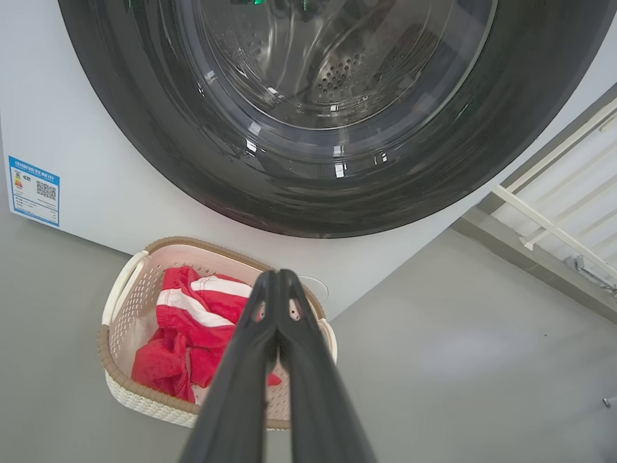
**How far off is the point at (x=8, y=410) from the point at (x=313, y=265) (m)?**
0.444

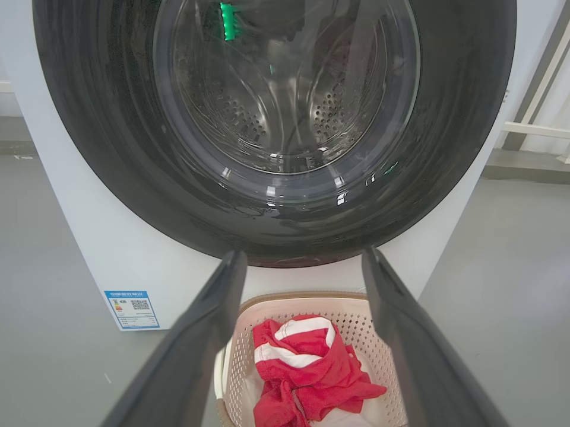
**How far off is the point at (x=236, y=149) from the point at (x=215, y=188) (m)?**
0.064

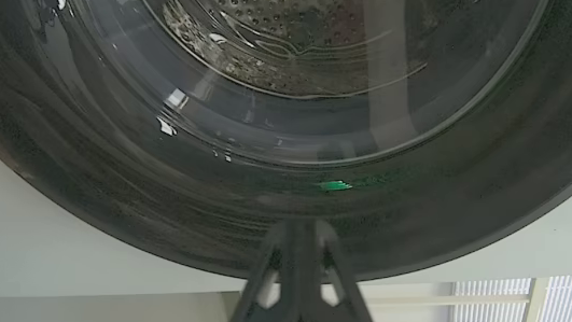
**How far off is the point at (x=53, y=252) from the point at (x=304, y=135) (m)?**
0.247

